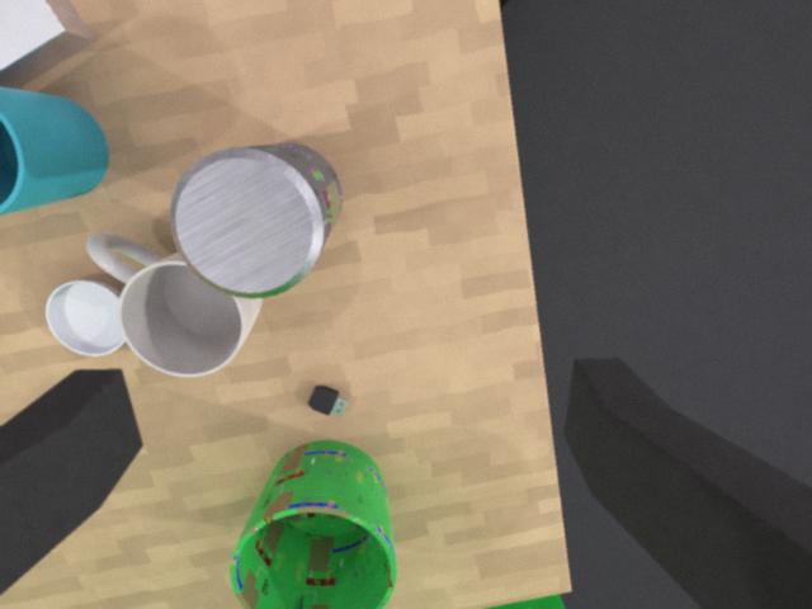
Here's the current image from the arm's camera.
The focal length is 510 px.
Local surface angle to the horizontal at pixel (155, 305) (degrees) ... 87°
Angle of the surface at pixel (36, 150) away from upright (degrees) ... 1°
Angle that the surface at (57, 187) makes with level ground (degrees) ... 89°
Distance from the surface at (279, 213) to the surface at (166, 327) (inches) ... 7 inches
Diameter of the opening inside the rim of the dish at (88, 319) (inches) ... 2 inches
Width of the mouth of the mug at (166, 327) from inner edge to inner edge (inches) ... 3 inches
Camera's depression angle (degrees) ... 71°
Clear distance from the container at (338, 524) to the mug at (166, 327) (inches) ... 4 inches
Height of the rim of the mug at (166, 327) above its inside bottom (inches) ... 2 inches
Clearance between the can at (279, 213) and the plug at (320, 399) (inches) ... 4 inches
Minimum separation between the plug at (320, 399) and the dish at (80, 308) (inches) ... 5 inches
